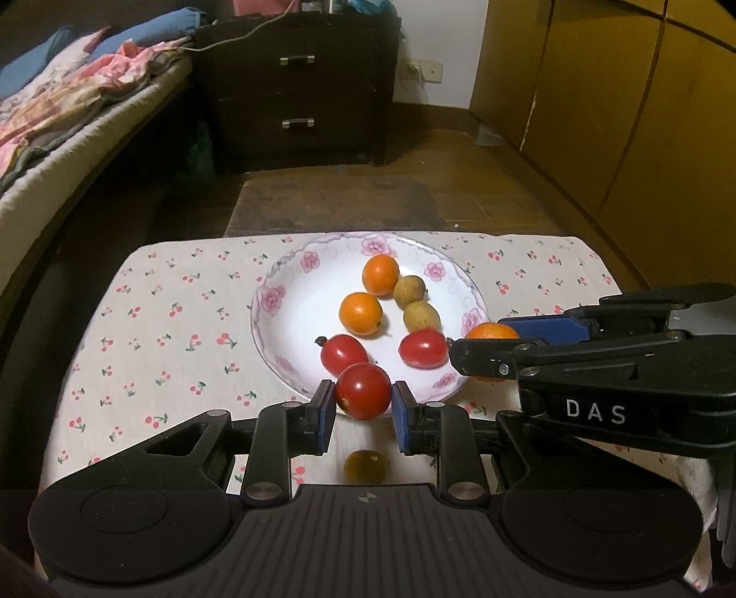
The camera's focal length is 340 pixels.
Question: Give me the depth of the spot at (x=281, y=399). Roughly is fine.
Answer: 24 cm

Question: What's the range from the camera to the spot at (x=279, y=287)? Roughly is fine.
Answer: 28 cm

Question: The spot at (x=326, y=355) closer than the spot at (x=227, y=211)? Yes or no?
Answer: Yes

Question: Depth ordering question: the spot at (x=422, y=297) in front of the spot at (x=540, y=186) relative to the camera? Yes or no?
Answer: Yes

